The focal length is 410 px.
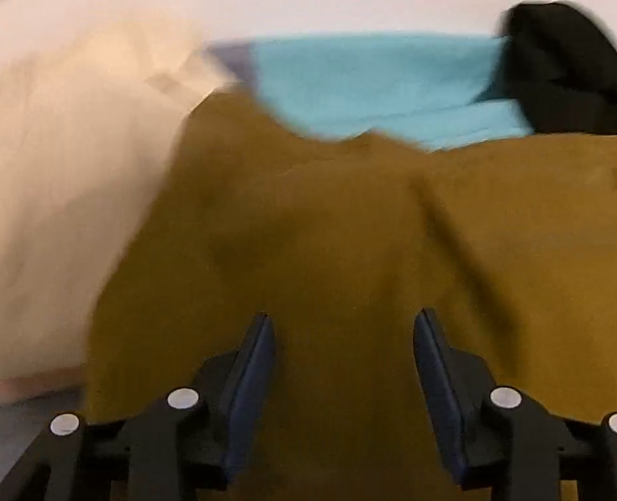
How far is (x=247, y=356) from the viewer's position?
3.88 inches

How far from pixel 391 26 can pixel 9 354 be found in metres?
0.375

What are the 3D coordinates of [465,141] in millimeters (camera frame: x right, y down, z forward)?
(119, -81, 283)

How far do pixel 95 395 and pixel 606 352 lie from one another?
0.176 m

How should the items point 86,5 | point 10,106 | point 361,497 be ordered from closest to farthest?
point 361,497, point 10,106, point 86,5

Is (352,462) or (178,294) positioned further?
(178,294)

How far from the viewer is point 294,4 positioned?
0.300 m

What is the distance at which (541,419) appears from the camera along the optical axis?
66 mm

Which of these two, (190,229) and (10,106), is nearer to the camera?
(190,229)

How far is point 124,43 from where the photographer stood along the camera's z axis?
0.828 feet

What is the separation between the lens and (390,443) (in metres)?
0.109

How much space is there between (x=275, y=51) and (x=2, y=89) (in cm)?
22.5

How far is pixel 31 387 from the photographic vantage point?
154 millimetres

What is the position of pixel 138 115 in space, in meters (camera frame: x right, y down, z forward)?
(-0.092, -0.070, 0.196)

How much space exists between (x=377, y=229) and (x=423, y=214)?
0.026 meters

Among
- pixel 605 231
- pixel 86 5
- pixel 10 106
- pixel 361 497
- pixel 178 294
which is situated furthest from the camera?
pixel 86 5

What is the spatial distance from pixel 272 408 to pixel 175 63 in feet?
0.806

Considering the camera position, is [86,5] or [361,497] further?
[86,5]

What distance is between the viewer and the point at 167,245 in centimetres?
14.2

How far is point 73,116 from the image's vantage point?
0.176 meters

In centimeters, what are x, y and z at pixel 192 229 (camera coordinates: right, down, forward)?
(-4.3, -0.7, 14.8)

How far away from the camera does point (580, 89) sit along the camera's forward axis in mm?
279

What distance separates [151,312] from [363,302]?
71mm
